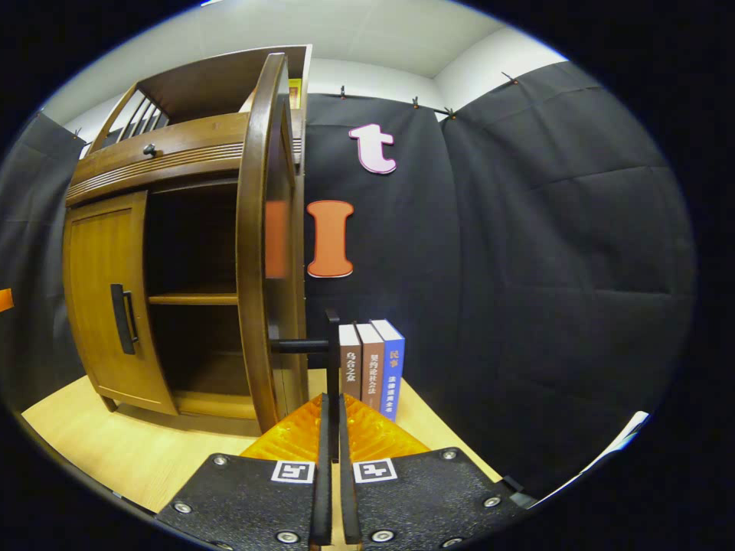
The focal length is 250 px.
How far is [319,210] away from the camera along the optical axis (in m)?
0.901

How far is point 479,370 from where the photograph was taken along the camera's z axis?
0.936 metres

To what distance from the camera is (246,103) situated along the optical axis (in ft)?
1.541

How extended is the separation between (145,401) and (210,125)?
511 mm

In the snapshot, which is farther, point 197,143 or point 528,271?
point 528,271

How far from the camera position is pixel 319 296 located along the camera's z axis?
0.919m

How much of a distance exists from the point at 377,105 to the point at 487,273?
1.077m

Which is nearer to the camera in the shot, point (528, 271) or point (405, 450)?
point (405, 450)

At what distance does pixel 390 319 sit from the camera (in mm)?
1004

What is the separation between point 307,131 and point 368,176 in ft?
1.209

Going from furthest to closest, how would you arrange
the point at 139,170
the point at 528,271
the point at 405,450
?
the point at 528,271 > the point at 139,170 > the point at 405,450

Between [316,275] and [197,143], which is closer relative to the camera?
[197,143]

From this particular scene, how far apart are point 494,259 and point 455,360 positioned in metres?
0.568

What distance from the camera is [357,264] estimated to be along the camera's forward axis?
0.957 metres

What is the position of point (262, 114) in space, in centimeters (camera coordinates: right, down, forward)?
(-6.7, -13.2, 12.7)

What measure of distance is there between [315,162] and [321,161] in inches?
1.03

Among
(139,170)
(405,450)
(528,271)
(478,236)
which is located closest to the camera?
(405,450)

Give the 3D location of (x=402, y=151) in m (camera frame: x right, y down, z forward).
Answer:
(0.188, -0.654, 1.019)

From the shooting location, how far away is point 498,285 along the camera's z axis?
91.4cm

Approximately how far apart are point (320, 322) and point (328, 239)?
0.364 m

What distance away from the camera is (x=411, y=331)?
1034 millimetres

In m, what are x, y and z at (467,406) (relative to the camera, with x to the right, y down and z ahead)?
(0.500, 0.677, 0.933)

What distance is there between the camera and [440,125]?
111.6cm
